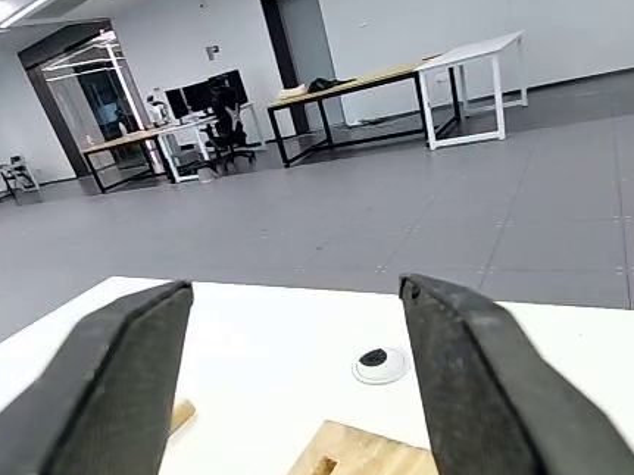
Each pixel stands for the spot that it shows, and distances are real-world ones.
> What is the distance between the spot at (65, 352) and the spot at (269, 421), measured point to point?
Approx. 36.5 cm
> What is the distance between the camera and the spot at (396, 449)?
Approx. 30.0 cm
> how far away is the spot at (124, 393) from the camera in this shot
Approx. 6.8 cm
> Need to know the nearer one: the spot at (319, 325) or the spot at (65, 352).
The spot at (65, 352)
